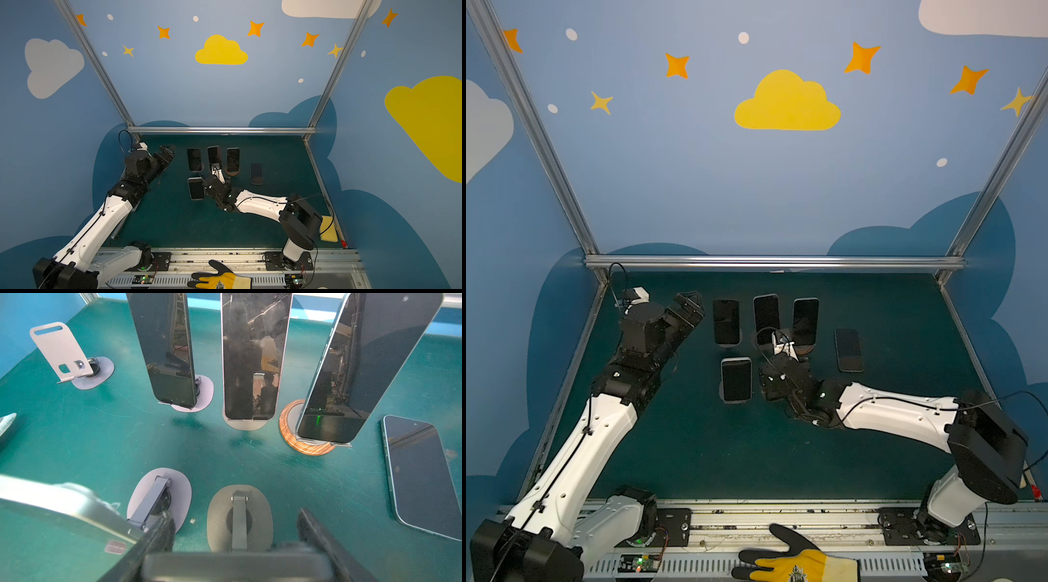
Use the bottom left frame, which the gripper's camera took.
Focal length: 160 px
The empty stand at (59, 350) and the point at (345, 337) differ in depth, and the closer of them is the point at (345, 337).
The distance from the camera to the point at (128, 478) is 0.237 m.
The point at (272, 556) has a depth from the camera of 0.064 m.
